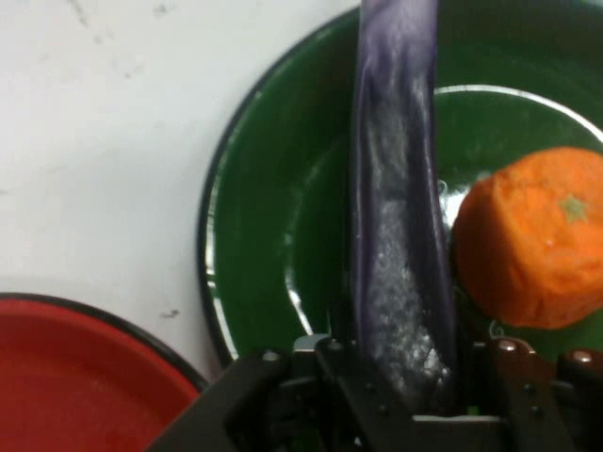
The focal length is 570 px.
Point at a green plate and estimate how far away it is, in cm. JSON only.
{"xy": [255, 255], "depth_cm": 25.0}
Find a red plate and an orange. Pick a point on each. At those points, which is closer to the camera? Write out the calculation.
Red plate: at (76, 378), depth ≈ 23.1 cm
Orange: at (532, 236), depth ≈ 19.6 cm
Compare the depths: 19.6 < 23.1
Answer: orange
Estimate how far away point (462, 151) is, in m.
0.266
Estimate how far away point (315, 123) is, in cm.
27.2
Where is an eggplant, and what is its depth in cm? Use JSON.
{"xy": [400, 236], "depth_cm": 17.3}
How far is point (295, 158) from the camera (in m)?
0.268
